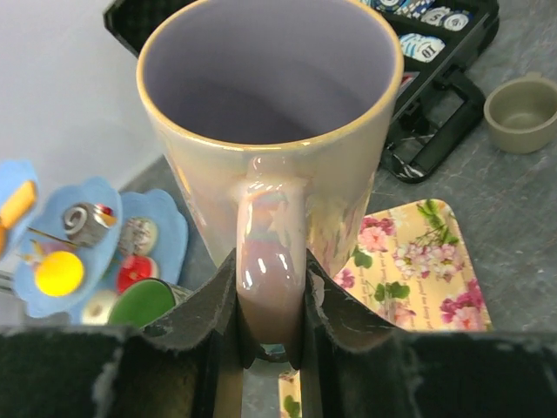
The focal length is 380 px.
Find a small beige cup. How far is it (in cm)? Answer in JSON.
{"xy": [525, 104], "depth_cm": 39.2}
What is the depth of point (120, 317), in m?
0.42
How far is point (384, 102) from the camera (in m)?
0.11
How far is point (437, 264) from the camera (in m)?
0.38
